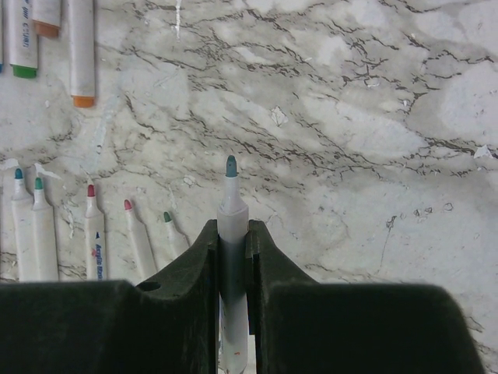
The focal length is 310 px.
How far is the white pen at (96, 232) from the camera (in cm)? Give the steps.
True span ~ 1.2 cm
Edges: (85, 232), (104, 232)
Apparent span = 104 - 85 = 19 px
Distance = focal length * true span / apparent span = 310 * 1.2 / 19 = 19.6 cm
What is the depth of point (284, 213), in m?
0.20
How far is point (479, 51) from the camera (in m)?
0.17
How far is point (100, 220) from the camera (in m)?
0.20
